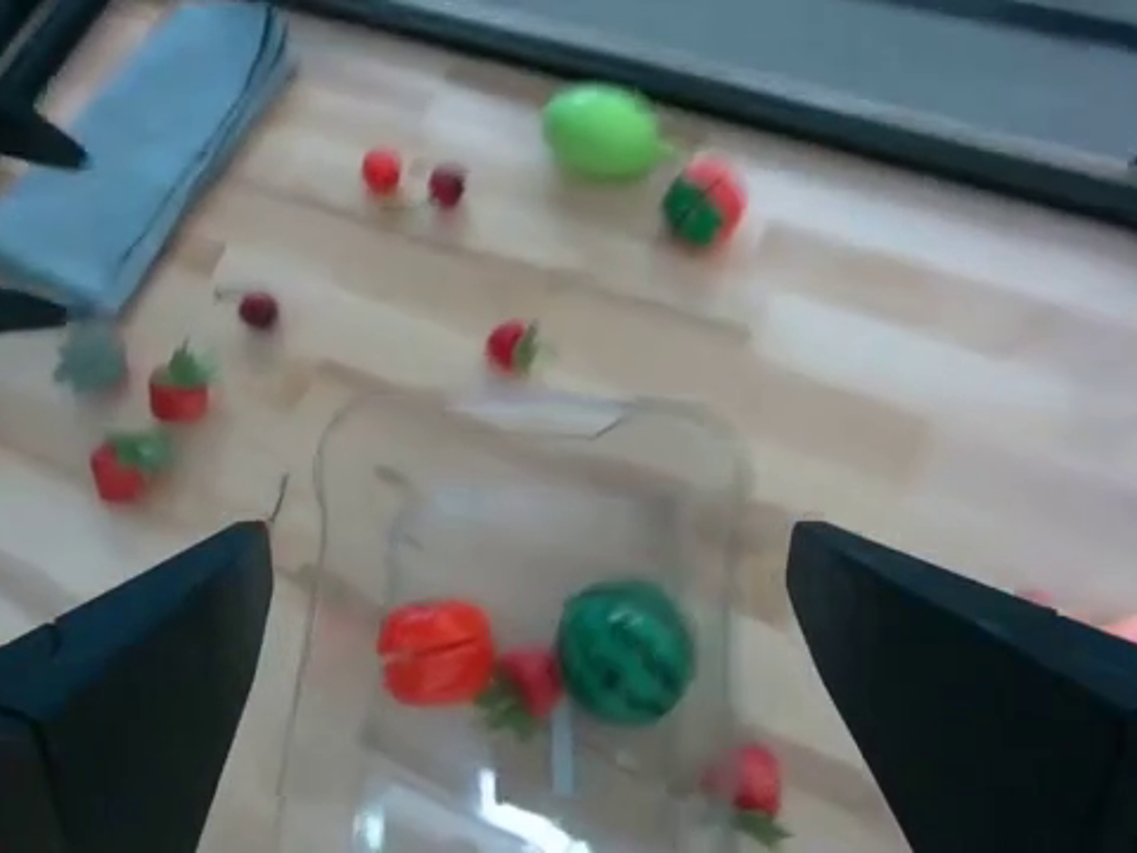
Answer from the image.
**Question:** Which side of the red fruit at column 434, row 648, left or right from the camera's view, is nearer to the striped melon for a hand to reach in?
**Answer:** Right

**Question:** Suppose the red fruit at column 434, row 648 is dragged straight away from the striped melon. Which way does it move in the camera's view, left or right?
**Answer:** Left

